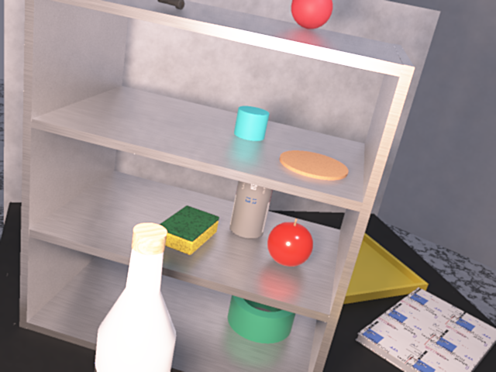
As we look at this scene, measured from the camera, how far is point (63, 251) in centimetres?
80.6

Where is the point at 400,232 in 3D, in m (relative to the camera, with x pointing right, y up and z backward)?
(0.880, -0.271, -2.986)

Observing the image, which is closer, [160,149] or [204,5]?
[160,149]

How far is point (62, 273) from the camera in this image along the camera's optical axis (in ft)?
2.692

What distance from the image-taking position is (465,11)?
259.1cm

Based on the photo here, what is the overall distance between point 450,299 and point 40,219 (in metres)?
0.795

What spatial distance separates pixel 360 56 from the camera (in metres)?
0.524

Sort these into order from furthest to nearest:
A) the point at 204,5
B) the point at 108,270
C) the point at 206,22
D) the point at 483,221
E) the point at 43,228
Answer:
the point at 483,221
the point at 108,270
the point at 204,5
the point at 43,228
the point at 206,22

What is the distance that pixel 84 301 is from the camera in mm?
813

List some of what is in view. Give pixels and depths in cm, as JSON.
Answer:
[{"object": "cylinder", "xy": [251, 123], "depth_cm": 70.3}, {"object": "bottle", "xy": [139, 313], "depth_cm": 47.6}]

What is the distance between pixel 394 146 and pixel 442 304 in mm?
457

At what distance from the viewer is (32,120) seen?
2.073ft

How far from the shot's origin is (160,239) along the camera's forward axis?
0.459m

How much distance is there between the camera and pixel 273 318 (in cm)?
78.3

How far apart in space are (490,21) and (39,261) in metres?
2.509

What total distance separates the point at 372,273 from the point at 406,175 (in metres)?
1.991

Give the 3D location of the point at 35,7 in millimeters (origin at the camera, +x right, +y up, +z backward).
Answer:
(-240, 202, -584)
